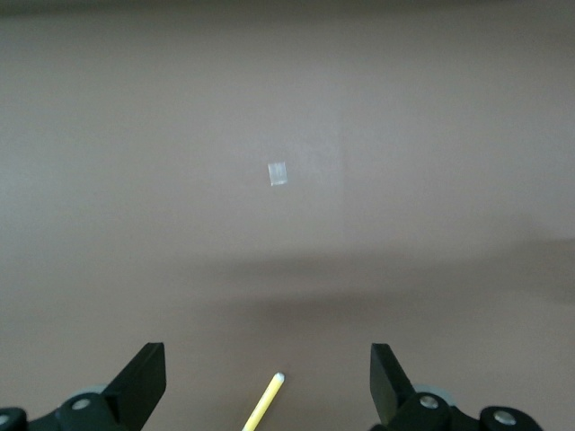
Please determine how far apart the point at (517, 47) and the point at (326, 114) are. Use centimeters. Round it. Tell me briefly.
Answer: Around 27 cm.
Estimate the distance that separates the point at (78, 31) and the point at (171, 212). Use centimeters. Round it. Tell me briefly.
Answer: Approximately 29 cm.
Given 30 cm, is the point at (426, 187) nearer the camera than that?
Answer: No
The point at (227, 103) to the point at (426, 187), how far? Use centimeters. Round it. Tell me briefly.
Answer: Just about 30 cm.
